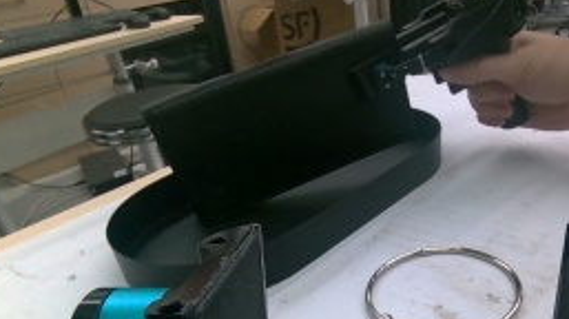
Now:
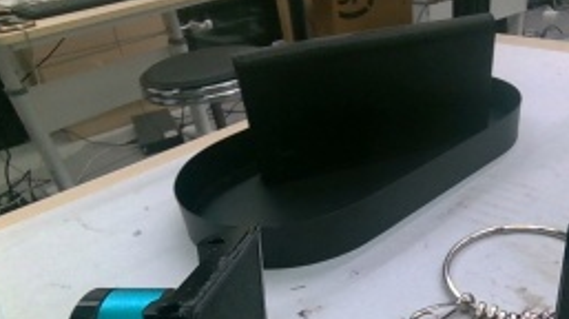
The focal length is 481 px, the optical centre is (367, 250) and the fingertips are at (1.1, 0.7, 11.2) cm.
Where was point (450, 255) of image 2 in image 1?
[373, 279]
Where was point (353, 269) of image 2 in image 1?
[282, 298]
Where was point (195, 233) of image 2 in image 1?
[131, 275]
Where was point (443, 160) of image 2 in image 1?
[366, 190]
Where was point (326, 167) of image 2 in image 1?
[259, 202]
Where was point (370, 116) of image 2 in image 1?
[298, 151]
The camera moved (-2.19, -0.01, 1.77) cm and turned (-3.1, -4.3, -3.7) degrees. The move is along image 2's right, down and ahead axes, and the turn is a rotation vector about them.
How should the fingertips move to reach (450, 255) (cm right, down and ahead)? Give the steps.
Match in image 1: (373, 279)
Lens distortion: small
With the camera's turn undone = (373, 279) rotated by (3.1, 4.3, 3.7) degrees = (408, 254)
Shift in x = 408 − 450 = -42 px
Pixels from centre = 408 − 367 = 41 px
Depth = (focal length × move right − pixels from centre × move ahead) / shift = (481 × (-2.19) − 41 × 1.77) / (-42) = (-1053.39 − 72.57) / (-42) = -1125.96 / (-42) = 26.8 cm
Right of the camera = (x − centre x) × depth / focal length = (450 − 367) × 26.8 / 481 = 4.6 cm
Down from the camera = (y − centre y) × depth / focal length = (255 − 250) × 26.8 / 481 = 0.3 cm
From the fingertips = (right, down, depth) − fingertips = (4.6, 0.3, 26.8) − (1.1, 0.7, 11.2) = (3.5, -0.4, 15.6) cm
Between the fingers? no
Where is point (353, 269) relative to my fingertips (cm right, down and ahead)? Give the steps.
Match in image 1: (282, 298)
Lens distortion: small
With the camera's turn undone = (282, 298) rotated by (3.1, 4.3, 3.7) degrees = (317, 267)
Shift in x = 317 − 353 = -36 px
Pixels from centre = 317 − 367 = -50 px
Depth = (focal length × move right − pixels from centre × move ahead) / shift = (481 × (-2.19) − (-50) × 1.77) / (-36) = (-1053.39 − (-88.5)) / (-36) = -964.89 / (-36) = 26.8 cm
Right of the camera = (x − centre x) × depth / focal length = (353 − 367) × 26.8 / 481 = -0.8 cm
Down from the camera = (y − centre y) × depth / focal length = (269 − 250) × 26.8 / 481 = 1.1 cm
From the fingertips = (right, down, depth) − fingertips = (-0.8, 1.1, 26.8) − (1.1, 0.7, 11.2) = (-1.9, 0.4, 15.6) cm
Between the fingers? no
